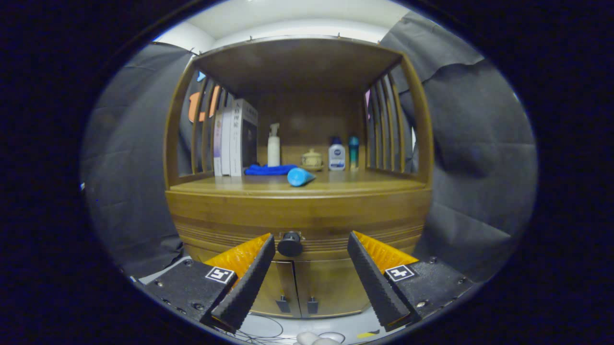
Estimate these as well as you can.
shallower of the blue cloth at 268,169 and the pump bottle at 274,146 ... blue cloth
shallower of the spot at pixel 197,210 and the spot at pixel 282,80 ... spot at pixel 197,210
shallower of the cabinet doors at 290,288 and the small lidded jar at 312,159 ... cabinet doors
shallower of the spot at pixel 431,116 and the blue tube at 300,177 ... blue tube at 300,177
shallower of the slatted side posts at 422,124 and the spot at pixel 372,150 ... slatted side posts at 422,124
shallower of the spot at pixel 312,99 and the drawer at 297,223 ... drawer at 297,223
